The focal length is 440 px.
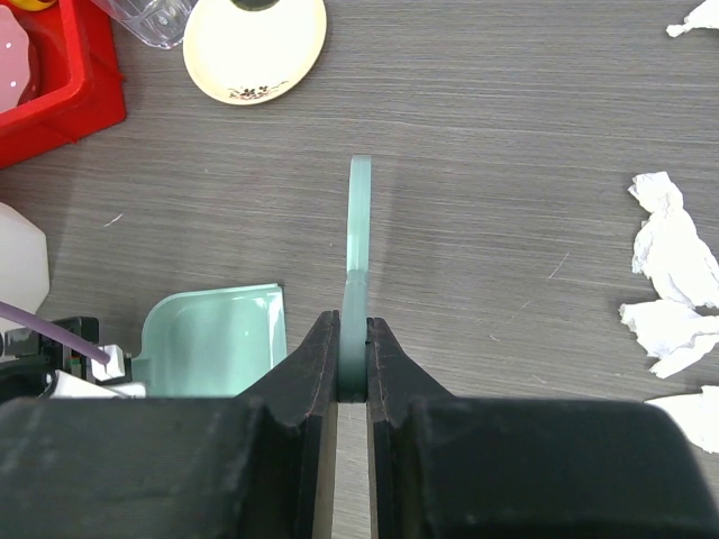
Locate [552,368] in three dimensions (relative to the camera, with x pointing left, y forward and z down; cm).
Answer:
(-15.5, 35.5, 8.1)

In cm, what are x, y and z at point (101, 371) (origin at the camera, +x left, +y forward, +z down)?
(17.5, 29.4, 6.9)

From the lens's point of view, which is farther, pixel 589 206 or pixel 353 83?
pixel 353 83

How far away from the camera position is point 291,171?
0.422m

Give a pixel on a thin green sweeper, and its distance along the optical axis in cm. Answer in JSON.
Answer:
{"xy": [360, 225], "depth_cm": 18.7}

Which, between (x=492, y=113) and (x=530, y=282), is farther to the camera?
(x=492, y=113)

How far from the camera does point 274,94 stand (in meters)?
0.421

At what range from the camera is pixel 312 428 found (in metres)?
0.064

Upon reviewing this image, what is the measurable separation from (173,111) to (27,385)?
11.56 inches

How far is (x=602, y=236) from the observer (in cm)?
36.2

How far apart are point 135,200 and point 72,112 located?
0.098 m

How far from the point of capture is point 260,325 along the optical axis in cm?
40.6

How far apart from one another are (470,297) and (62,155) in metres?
0.456

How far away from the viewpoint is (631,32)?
379mm

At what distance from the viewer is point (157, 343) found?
40.8 cm

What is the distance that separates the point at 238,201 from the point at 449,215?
20.3 cm

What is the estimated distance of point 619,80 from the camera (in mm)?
376
